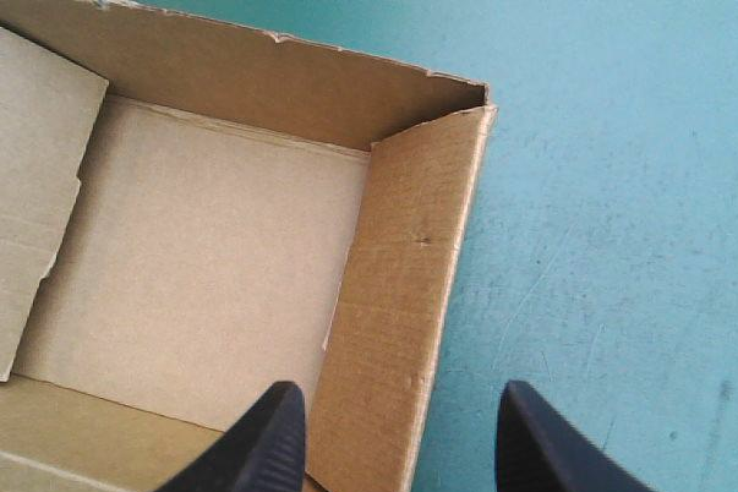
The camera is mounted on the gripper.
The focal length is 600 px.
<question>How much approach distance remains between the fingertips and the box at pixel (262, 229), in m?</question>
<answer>0.221 meters.</answer>
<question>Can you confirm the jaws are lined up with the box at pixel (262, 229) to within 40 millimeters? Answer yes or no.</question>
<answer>No.</answer>
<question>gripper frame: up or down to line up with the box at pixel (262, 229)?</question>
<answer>Down.</answer>
